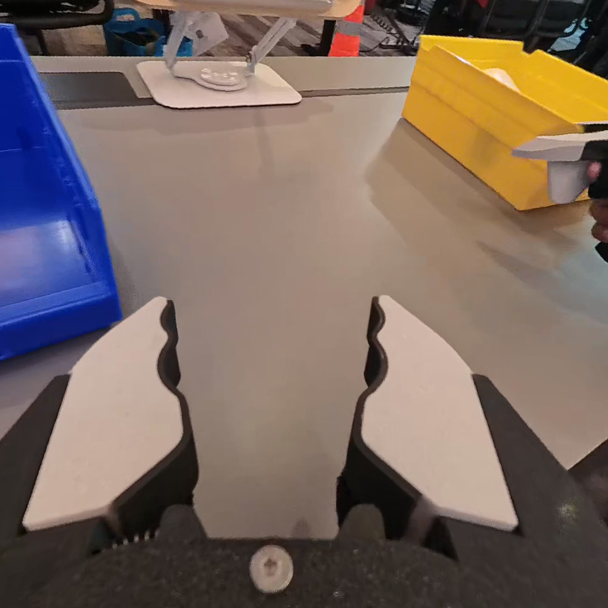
Query: which is nearer, the point at [232, 46] or the point at [283, 265]
Answer in a sentence.
Result: The point at [283, 265] is nearer.
Query: which is nearer, the point at [339, 254] or the point at [347, 120]
Answer in a sentence.
Result: The point at [339, 254] is nearer.
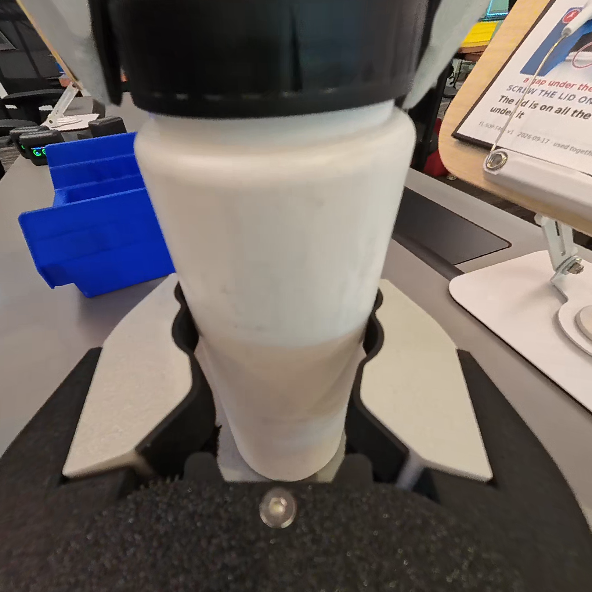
Query: which is nearer, the point at [578, 71] or the point at [539, 288]
Answer in a sentence.
Result: The point at [578, 71] is nearer.
Query: which is nearer, the point at [158, 365] or the point at [206, 91]
Answer in a sentence.
Result: The point at [206, 91] is nearer.
